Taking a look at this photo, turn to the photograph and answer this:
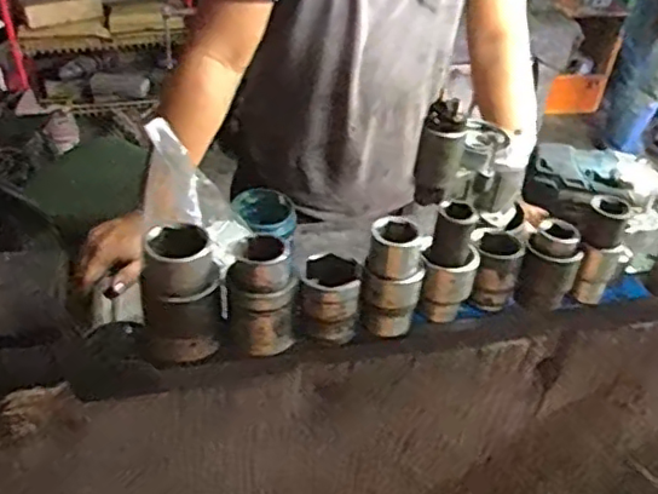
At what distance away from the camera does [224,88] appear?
1004mm

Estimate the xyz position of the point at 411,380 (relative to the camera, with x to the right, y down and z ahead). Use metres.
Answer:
(0.047, 0.076, 0.395)

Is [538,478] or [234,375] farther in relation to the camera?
[538,478]

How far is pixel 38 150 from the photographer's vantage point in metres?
2.426

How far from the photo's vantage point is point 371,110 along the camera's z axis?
3.616 feet

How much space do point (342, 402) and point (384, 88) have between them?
78.0 cm

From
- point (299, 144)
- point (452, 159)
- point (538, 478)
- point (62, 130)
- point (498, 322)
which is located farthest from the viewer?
point (62, 130)

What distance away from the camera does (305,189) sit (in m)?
1.243

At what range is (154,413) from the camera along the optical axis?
0.364m

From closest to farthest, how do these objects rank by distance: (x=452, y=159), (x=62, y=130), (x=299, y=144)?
(x=452, y=159) → (x=299, y=144) → (x=62, y=130)

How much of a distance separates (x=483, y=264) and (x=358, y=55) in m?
0.748

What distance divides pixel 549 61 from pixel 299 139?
1.911 m

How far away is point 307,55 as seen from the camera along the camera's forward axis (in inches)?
42.48

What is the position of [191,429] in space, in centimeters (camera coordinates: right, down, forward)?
(-7.5, 9.9, 37.7)

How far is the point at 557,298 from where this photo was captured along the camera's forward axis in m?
0.383

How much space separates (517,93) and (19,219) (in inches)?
62.77

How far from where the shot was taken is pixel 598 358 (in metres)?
0.426

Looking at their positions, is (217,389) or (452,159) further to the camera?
(452,159)

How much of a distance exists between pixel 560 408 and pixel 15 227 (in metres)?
1.978

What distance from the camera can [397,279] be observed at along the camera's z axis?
0.341 m

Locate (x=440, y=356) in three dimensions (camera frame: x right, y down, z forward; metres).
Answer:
(0.063, 0.061, 0.389)

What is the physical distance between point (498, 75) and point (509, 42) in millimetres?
52
